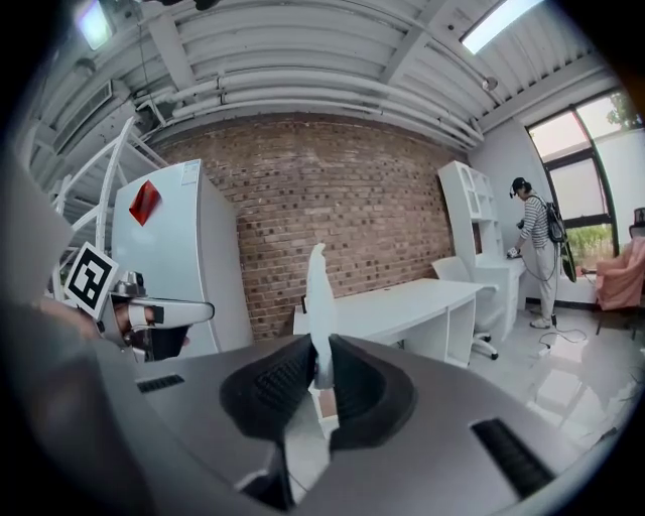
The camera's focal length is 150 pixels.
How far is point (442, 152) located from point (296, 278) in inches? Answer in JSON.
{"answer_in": 101.8}
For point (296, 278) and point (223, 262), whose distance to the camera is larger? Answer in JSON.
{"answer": "point (296, 278)"}
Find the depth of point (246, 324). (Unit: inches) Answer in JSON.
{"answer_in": 36.0}
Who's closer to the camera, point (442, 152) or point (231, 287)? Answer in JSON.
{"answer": "point (231, 287)"}
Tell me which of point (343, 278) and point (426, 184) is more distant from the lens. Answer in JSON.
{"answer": "point (426, 184)"}
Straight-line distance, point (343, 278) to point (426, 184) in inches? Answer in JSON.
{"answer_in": 57.6}
